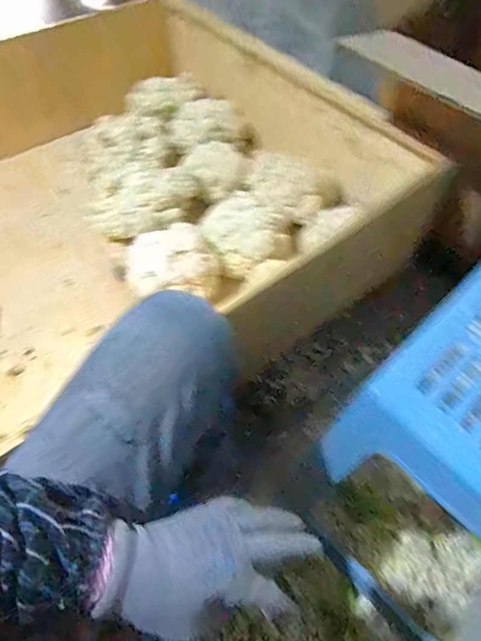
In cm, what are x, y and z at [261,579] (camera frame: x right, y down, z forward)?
(1.7, 20.8, 36.6)

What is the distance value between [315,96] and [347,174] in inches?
8.00

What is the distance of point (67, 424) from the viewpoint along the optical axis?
0.393 meters

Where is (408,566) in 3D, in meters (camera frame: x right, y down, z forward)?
(0.278, 0.406, 0.750)

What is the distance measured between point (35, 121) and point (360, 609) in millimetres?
1326

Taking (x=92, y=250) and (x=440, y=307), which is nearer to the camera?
(x=440, y=307)

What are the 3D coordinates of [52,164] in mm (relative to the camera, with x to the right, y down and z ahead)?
(-498, -413, 1207)

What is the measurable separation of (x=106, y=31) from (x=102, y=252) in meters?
0.594

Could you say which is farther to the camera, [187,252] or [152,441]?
[187,252]

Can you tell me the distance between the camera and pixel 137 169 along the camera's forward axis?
3.387 ft

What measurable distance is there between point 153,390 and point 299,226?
733 millimetres

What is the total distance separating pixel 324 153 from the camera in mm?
1082

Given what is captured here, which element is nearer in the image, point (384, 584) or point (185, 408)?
point (185, 408)

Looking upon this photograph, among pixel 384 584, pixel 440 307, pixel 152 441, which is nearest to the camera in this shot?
pixel 152 441

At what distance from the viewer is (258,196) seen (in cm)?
107.5

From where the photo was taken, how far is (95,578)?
0.309 metres

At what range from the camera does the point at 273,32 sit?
59.17 inches

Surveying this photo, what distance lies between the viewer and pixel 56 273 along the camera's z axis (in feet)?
3.226

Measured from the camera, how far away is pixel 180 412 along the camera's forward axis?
40.9 centimetres

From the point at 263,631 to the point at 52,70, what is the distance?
1.288m

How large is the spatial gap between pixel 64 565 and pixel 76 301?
0.692 meters

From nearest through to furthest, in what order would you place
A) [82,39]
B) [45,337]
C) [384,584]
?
[384,584] → [45,337] → [82,39]

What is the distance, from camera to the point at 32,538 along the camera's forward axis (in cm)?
30.1
